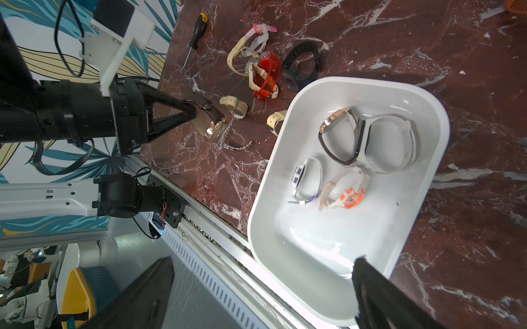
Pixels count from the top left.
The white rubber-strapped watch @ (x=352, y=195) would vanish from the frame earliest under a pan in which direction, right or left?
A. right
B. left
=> B
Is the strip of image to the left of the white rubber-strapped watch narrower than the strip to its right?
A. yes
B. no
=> B
